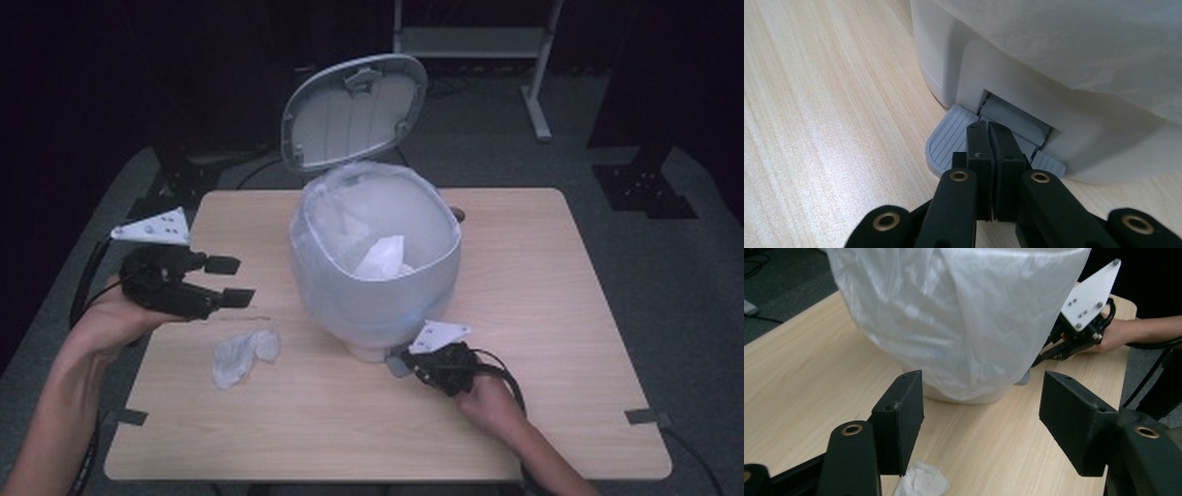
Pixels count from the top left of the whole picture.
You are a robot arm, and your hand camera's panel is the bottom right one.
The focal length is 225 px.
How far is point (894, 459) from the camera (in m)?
0.07
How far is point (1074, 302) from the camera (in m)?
0.29
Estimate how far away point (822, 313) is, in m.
0.45
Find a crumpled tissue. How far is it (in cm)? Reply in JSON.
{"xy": [922, 481], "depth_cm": 28.6}
